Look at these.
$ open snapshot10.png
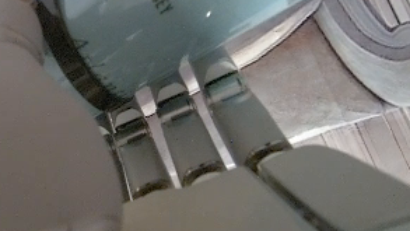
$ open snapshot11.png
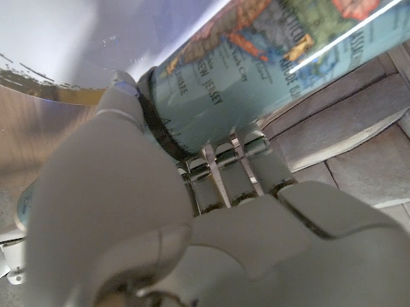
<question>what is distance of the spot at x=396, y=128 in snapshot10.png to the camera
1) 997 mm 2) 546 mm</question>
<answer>2</answer>
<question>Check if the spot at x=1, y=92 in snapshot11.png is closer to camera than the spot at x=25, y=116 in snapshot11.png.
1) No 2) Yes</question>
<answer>2</answer>
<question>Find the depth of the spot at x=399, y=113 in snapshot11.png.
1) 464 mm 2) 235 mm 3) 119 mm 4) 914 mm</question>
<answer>1</answer>
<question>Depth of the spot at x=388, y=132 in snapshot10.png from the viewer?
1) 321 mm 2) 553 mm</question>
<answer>2</answer>
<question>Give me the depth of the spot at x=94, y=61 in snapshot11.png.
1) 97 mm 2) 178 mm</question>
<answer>2</answer>
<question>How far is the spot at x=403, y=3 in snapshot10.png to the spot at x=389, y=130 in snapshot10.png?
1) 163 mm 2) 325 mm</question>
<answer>1</answer>
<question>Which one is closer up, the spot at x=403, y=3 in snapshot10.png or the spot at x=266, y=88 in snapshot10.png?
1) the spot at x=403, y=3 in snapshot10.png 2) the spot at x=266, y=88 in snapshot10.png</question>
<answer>1</answer>
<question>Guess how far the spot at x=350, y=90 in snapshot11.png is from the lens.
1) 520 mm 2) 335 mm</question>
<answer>1</answer>
